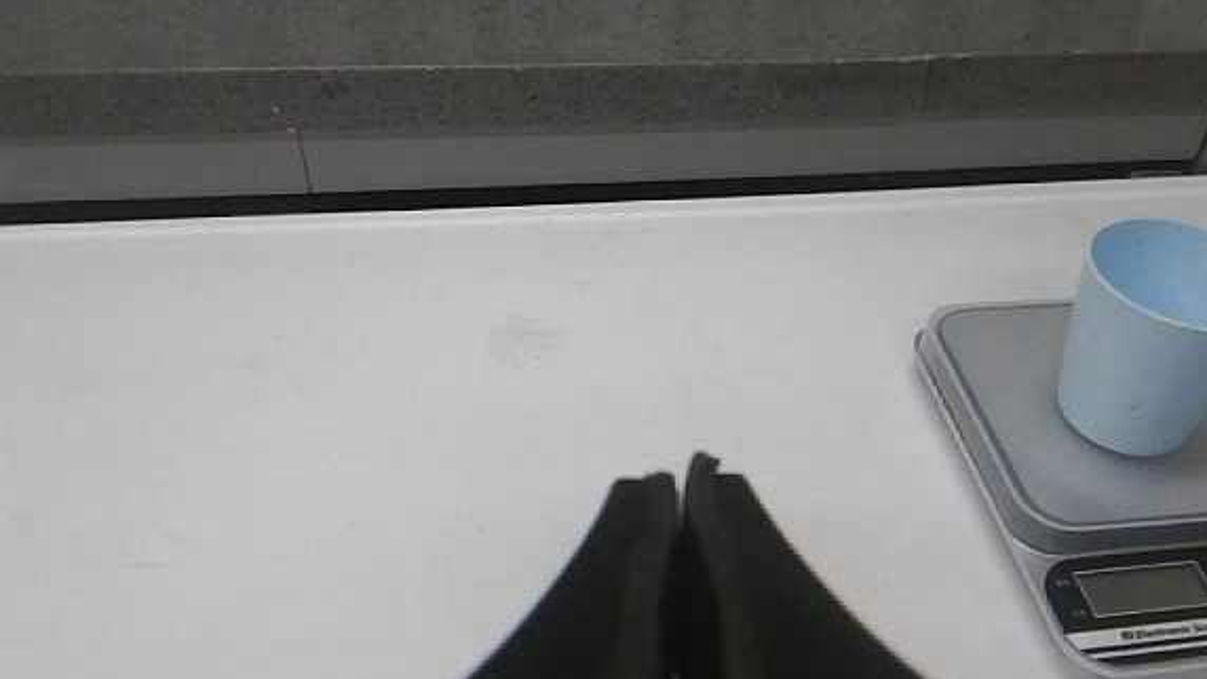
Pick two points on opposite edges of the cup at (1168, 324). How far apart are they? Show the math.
True size ≈ 10.0 cm
Endpoints: (1126, 452), (1201, 228)
Apparent size = √((1201 - 1126)² + (452 - 228)²) = 236 px
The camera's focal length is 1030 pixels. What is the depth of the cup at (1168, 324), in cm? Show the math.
Distance = focal length × true size / apparent size = 1030 × 10.0 / 236 = 43.6 cm
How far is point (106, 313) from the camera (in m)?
0.548
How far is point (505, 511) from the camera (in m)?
0.457
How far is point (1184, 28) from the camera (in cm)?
67.1
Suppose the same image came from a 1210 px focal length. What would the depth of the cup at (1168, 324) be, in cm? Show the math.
Distance = focal length × true size / apparent size = 1210 × 10.0 / 236 = 51.3 cm
